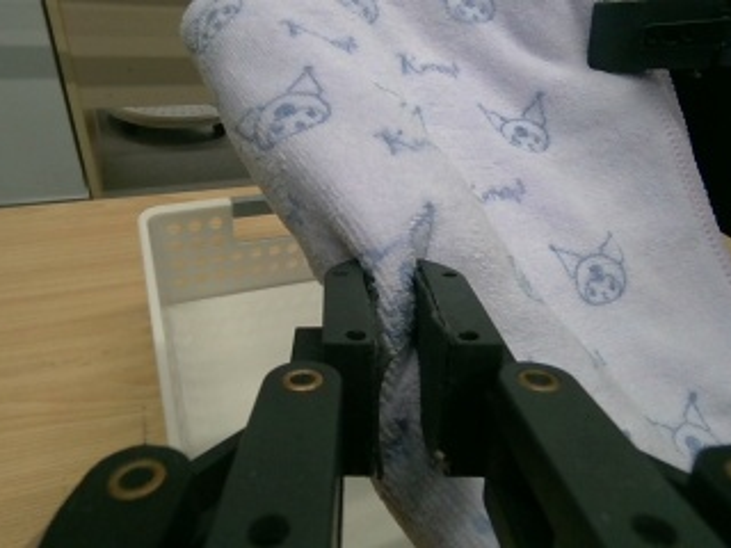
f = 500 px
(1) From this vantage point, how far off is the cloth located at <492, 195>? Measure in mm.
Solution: ~173 mm.
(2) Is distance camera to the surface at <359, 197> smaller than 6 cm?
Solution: No.
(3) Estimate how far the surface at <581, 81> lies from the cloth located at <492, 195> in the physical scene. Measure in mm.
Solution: ~62 mm.
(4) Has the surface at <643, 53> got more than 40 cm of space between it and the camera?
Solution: No.
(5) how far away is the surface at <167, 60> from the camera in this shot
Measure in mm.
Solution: ~1260 mm.
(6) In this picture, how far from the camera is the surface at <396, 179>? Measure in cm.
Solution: ~12.0 cm.
